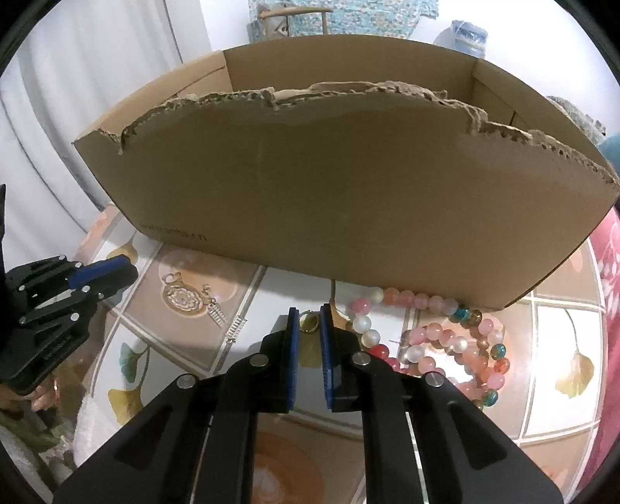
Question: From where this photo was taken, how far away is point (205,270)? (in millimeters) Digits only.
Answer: 155

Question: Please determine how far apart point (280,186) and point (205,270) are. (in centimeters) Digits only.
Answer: 10.1

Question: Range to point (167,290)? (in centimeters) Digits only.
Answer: 14.8

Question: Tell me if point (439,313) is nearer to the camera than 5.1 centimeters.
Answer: nope

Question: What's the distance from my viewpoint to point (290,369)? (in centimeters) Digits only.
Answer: 7.2

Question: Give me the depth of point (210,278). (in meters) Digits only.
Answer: 0.151

